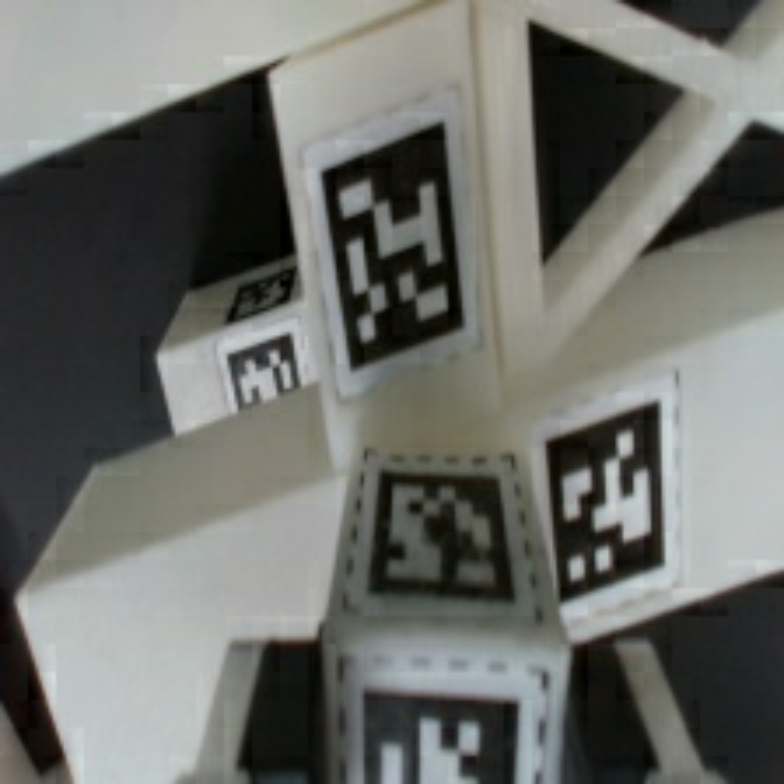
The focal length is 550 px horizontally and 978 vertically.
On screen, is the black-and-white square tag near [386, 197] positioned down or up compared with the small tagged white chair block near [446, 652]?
up
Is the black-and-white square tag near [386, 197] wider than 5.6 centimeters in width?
No
